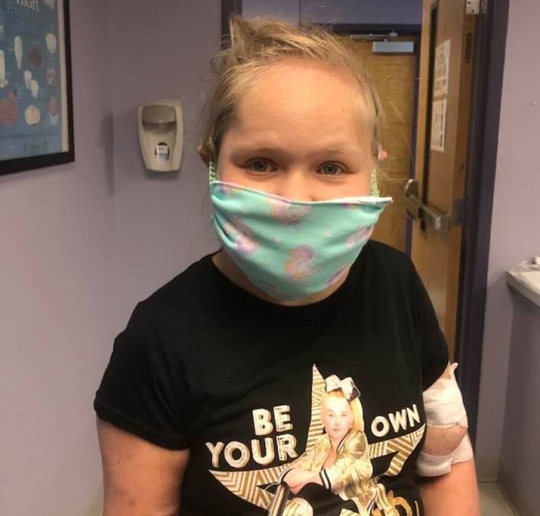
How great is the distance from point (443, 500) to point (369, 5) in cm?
451

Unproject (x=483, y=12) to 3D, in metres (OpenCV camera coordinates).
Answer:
(0.72, -0.83, 2.20)

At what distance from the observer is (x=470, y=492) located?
37.9 inches

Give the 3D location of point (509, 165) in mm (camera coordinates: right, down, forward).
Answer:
(822, -319, 2244)

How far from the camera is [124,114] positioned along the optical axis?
2221mm

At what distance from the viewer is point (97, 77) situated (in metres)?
2.10

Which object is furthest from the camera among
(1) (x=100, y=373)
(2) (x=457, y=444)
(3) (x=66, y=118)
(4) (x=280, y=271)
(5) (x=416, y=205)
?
(5) (x=416, y=205)

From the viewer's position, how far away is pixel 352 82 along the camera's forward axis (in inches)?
31.4

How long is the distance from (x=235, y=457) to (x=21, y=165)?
1.09 m

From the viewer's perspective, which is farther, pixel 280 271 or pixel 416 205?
pixel 416 205

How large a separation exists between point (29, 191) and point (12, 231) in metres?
0.13

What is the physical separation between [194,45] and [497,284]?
1.34 m

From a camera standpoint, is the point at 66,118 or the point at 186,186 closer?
the point at 66,118

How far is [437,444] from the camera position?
91 cm

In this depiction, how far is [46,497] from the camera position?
184cm

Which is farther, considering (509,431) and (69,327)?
(509,431)

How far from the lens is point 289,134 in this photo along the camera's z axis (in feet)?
2.42

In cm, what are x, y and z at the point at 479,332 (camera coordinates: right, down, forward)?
(75, 27, 235)

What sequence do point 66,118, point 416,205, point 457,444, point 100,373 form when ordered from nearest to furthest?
point 457,444
point 66,118
point 100,373
point 416,205

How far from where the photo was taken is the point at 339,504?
2.66 feet

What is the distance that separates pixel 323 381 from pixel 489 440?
73.9 inches

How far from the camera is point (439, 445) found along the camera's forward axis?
910 millimetres

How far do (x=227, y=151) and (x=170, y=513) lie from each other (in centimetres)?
46
